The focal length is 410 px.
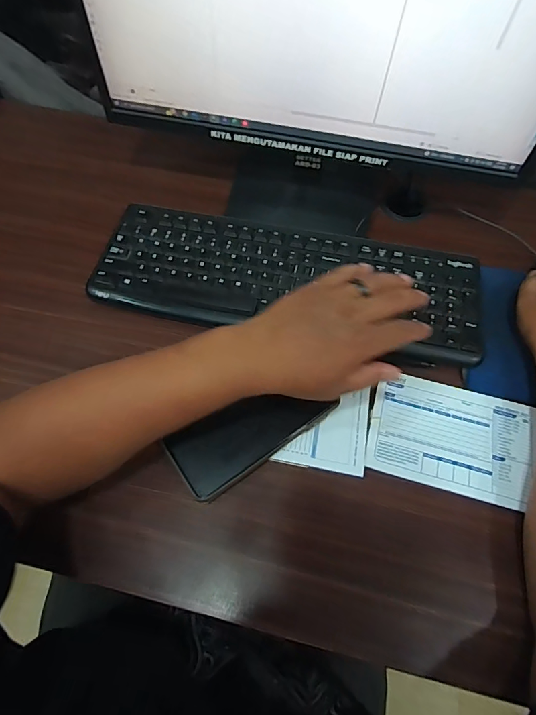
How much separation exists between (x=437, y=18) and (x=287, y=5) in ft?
0.443

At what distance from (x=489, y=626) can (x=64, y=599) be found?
1.139 ft

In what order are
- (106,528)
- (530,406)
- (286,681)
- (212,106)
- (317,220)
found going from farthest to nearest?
(317,220) > (212,106) > (530,406) > (106,528) > (286,681)

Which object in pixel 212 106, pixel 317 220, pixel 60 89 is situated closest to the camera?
pixel 212 106

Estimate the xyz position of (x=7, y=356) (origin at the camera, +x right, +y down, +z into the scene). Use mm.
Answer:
(-286, -1, 447)

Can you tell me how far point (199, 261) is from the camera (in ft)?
1.560

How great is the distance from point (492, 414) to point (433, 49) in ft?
1.162

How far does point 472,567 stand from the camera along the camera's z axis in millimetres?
348

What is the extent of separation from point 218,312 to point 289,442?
0.558 feet

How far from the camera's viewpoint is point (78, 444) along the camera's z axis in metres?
0.290

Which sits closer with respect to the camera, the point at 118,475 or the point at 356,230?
the point at 118,475

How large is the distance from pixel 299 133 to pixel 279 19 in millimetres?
107

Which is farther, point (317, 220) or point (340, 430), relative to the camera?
point (317, 220)

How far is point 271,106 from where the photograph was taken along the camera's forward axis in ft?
1.465

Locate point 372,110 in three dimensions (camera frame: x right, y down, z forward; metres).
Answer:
(0.111, -0.263, 0.434)

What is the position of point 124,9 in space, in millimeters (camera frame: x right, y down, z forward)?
(-143, -346, 405)

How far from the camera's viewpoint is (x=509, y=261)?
0.501 meters

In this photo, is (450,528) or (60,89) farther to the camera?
(60,89)

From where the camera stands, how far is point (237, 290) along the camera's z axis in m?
0.459

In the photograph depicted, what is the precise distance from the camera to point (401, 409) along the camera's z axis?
41.3 cm

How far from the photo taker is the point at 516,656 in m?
0.318

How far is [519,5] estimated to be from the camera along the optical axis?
0.341 metres

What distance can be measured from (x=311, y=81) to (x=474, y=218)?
0.276m
